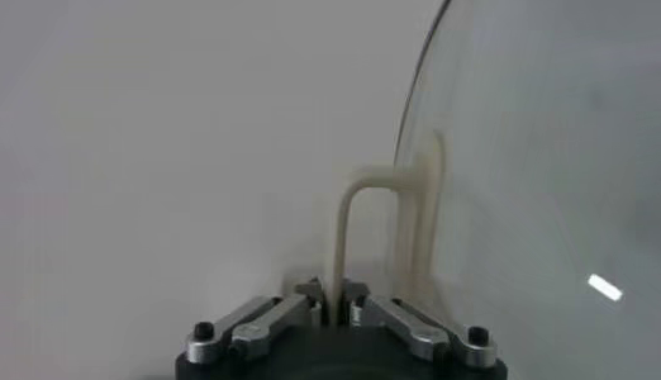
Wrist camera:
The spot at column 380, row 162 is how far from the camera? Roughly is fine.
The range from the camera to the spot at column 380, row 162 is 56 cm.
The spot at column 61, row 289 is how far from the camera? Roughly is fine.
The range from the camera to the spot at column 61, row 289 is 64 cm.
The spot at column 376, row 10 is how far from the camera? Roughly is fine.
The range from the camera to the spot at column 376, row 10 is 48 cm.
The spot at column 12, row 0 is how far from the camera? Roughly is fine.
The range from the camera to the spot at column 12, row 0 is 46 cm.
The spot at column 108, row 291 is how far from the camera? Roughly is fine.
The range from the camera to the spot at column 108, row 291 is 64 cm.
The spot at column 79, row 374 is how far from the camera? Roughly is fine.
The range from the camera to the spot at column 79, row 374 is 68 cm.
The spot at column 10, row 207 is how far from the camera? Roughly is fine.
Looking through the camera, the spot at column 10, row 207 is about 57 cm away.
